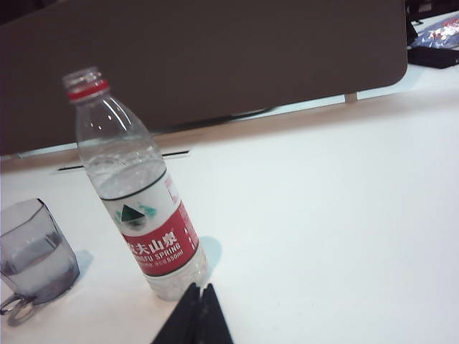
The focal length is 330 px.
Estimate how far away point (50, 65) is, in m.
0.788
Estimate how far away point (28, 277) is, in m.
0.350
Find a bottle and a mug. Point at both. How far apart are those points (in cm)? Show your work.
Bottle: pixel (137, 194), depth ≈ 26.6 cm
Mug: pixel (35, 252), depth ≈ 34.9 cm
Difference in the image plane ≈ 14.9 cm
Depth difference = 34.9 − 26.6 = 8.3 cm
Distance = √(difference in the image plane² + depth difference²) = √(14.9² + 8.3²) = 17.1 cm
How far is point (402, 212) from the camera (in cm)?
34.2
